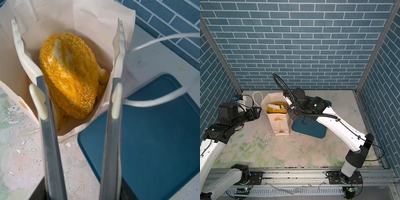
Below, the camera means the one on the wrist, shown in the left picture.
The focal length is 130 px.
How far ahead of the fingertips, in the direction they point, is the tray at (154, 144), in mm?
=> 243 mm ahead.
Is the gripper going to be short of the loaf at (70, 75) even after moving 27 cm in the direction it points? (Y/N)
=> N
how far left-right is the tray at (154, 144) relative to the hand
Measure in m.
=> Around 0.224 m right.
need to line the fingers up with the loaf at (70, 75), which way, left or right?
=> left
